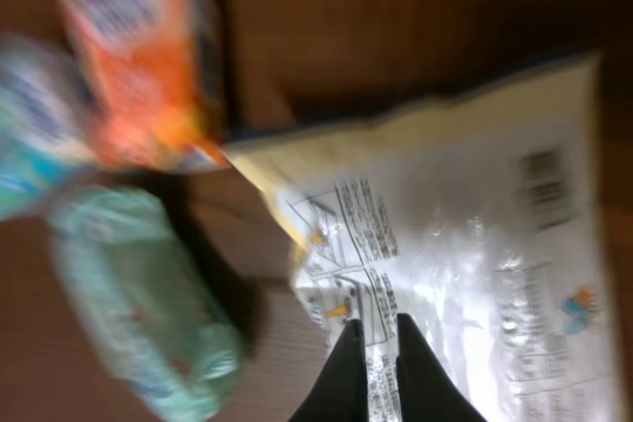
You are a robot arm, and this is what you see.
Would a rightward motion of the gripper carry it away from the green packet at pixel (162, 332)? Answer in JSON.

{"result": true}

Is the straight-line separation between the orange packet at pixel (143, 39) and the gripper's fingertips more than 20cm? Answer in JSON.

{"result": false}

